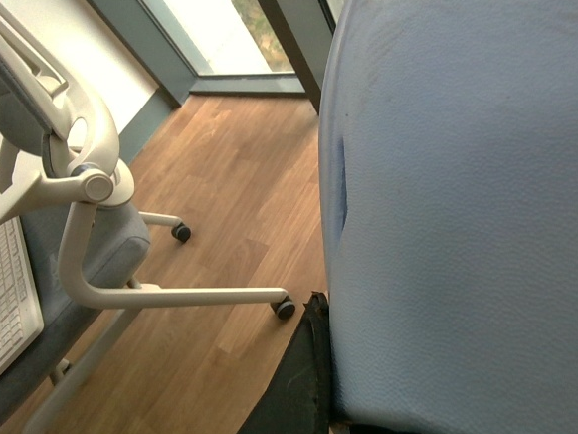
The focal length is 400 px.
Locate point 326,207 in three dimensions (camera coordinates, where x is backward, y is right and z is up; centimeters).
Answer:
(-9.0, 0.9, 0.2)

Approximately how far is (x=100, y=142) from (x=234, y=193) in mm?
750

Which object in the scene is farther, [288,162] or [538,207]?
[288,162]

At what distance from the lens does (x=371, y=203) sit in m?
0.073

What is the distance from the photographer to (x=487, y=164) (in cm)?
6.2

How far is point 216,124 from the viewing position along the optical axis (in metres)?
1.573

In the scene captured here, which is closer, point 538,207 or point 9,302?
point 538,207

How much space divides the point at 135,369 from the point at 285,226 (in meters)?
0.547

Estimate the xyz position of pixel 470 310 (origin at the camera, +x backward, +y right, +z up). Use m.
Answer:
(-0.062, 0.029, -0.015)

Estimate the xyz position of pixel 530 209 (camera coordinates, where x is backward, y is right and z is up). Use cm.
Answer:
(-6.0, 3.7, 0.1)

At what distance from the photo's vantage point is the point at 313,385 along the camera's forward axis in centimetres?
6.5

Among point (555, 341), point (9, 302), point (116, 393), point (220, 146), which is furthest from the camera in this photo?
point (220, 146)

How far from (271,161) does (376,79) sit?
120.8 cm

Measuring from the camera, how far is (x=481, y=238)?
0.203 ft

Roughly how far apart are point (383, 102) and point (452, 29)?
0.017 metres

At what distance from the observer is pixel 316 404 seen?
0.062 meters

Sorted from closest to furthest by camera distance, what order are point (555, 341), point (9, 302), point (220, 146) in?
point (555, 341), point (9, 302), point (220, 146)

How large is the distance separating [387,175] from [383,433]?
0.042m

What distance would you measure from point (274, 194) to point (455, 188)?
3.654 ft

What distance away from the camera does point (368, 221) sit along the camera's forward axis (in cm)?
7.3

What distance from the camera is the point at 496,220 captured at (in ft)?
0.200

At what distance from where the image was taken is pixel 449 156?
64 mm
